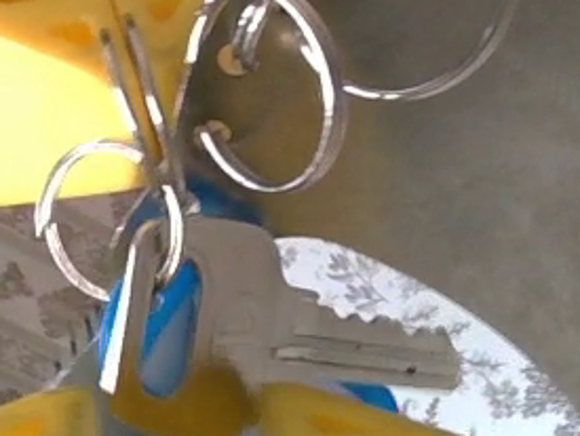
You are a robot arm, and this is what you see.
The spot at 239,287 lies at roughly 108 mm from the camera.
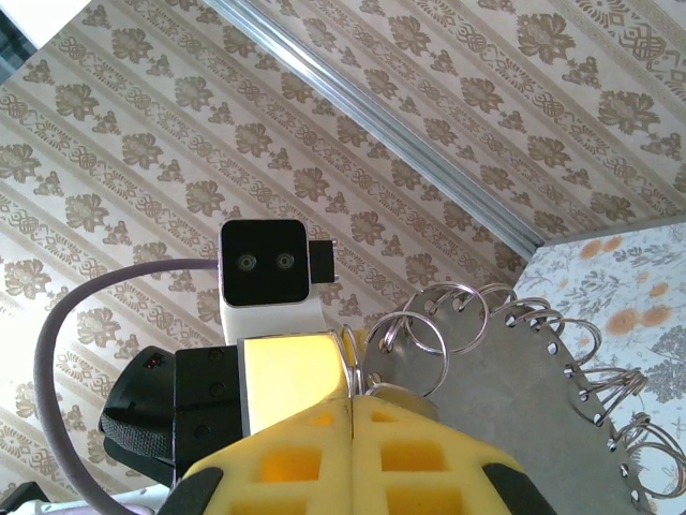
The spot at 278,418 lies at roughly 115 mm from the camera.
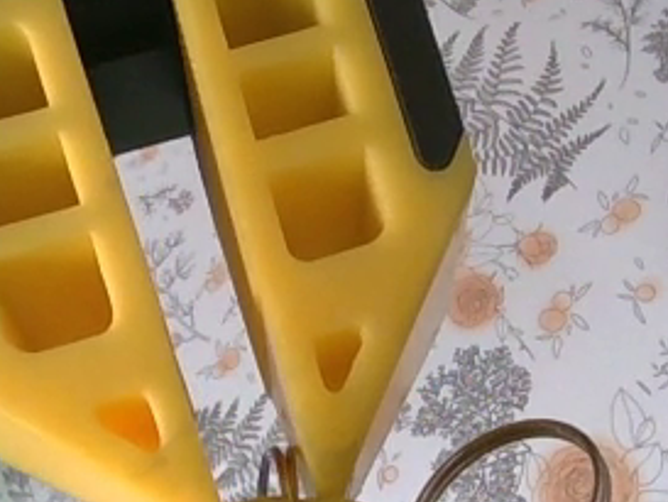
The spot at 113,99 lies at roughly 146 mm from the camera.
